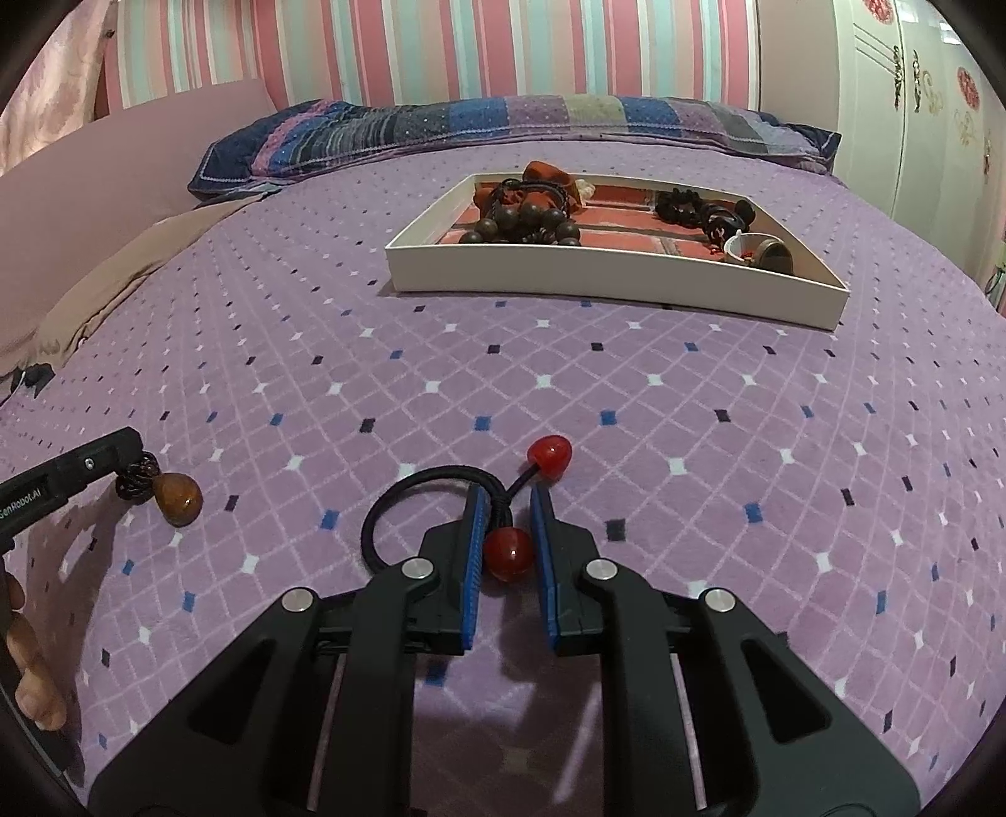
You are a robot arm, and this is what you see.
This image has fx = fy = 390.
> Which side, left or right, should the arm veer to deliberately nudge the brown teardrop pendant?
left
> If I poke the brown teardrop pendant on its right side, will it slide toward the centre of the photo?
no
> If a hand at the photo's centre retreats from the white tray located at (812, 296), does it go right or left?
left
